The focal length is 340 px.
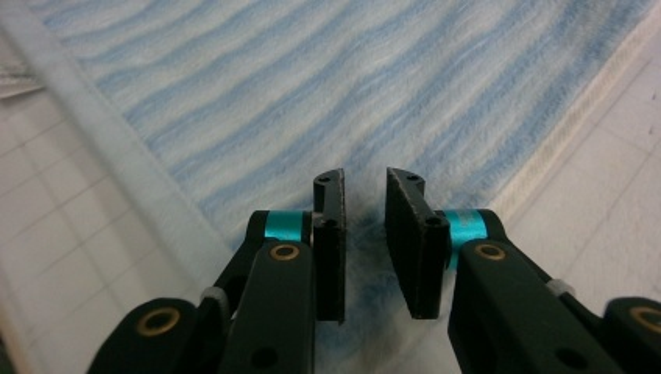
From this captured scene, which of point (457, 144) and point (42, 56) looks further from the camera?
point (42, 56)

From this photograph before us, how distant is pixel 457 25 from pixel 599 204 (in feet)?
0.33

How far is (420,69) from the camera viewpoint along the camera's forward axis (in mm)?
148

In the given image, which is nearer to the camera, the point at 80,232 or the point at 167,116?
the point at 80,232

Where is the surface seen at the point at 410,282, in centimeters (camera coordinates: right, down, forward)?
(1.8, 2.2, 7.6)

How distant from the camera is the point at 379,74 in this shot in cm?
14.7

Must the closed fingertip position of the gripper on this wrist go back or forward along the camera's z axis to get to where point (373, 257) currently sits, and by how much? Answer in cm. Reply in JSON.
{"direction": "back", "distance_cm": 1.8}

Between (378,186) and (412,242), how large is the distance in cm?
4.7

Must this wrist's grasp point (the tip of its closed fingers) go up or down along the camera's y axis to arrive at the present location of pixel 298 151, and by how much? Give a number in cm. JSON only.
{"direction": "up", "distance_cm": 2.0}

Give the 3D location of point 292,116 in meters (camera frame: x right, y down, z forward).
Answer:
(-0.015, -0.028, 0.137)

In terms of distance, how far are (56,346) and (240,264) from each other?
7.2 centimetres

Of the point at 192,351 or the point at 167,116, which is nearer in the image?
the point at 192,351

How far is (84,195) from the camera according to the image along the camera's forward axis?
12.3cm

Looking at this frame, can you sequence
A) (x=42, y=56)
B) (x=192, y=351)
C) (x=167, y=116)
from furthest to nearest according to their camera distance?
(x=42, y=56) > (x=167, y=116) > (x=192, y=351)

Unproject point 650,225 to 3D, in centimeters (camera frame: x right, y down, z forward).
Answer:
(10.4, 1.3, 11.0)

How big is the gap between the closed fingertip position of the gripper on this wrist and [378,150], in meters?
0.03

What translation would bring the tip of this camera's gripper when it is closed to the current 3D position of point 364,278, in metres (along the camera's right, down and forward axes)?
(0.000, 0.018, -0.020)

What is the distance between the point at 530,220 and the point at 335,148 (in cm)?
7.1

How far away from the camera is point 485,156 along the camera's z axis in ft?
0.41

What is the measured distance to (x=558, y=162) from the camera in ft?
0.40

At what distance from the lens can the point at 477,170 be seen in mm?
122

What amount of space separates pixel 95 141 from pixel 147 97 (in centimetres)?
2.7

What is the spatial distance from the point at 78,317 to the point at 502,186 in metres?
0.14

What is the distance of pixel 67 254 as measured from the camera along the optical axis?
0.368ft

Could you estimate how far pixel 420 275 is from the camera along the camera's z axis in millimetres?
72

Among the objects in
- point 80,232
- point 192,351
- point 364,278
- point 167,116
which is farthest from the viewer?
point 167,116

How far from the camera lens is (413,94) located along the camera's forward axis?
141 millimetres
